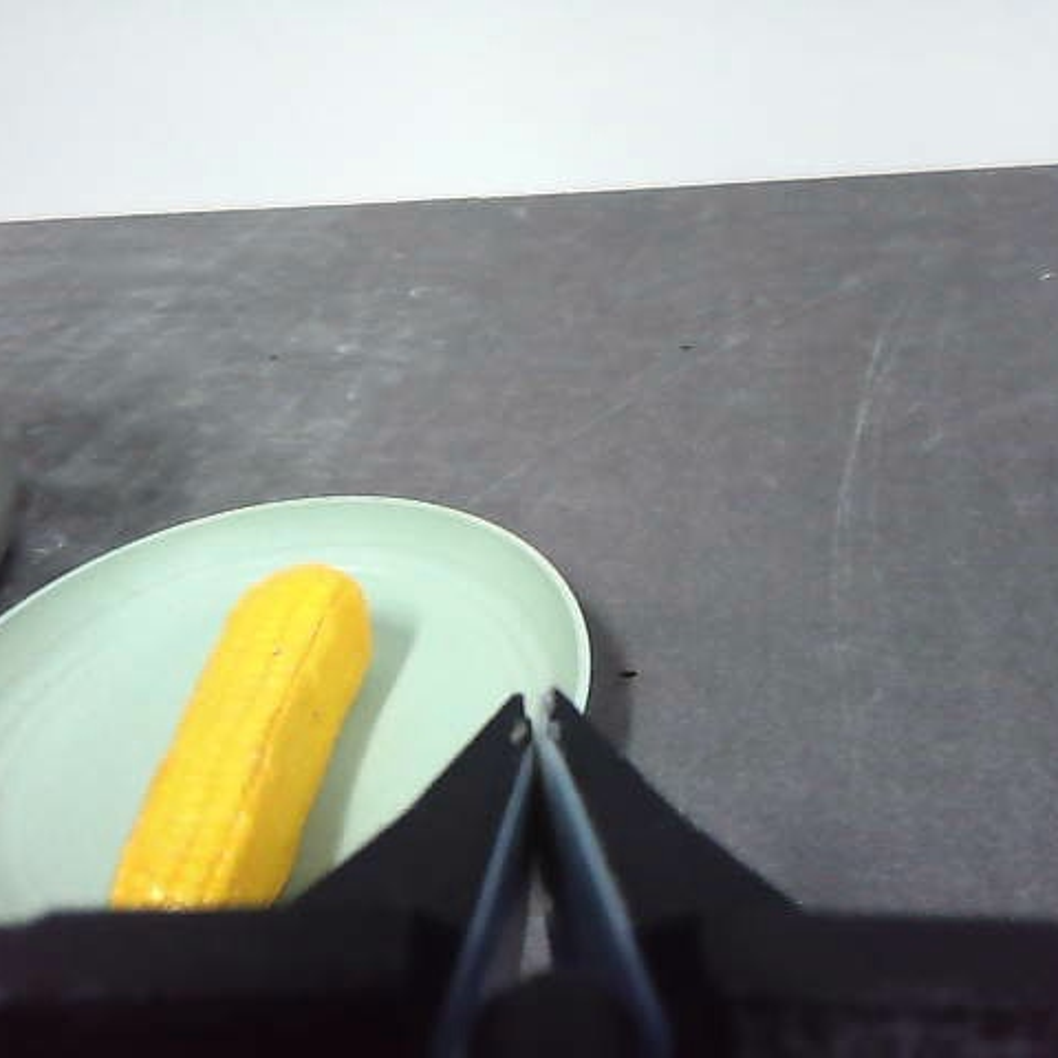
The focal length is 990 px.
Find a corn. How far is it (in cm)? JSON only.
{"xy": [214, 843], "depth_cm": 22.8}
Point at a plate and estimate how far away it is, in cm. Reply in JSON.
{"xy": [7, 781], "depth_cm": 29.3}
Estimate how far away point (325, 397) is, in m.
0.505
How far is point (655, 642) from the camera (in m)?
0.325
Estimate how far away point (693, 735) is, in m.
0.289
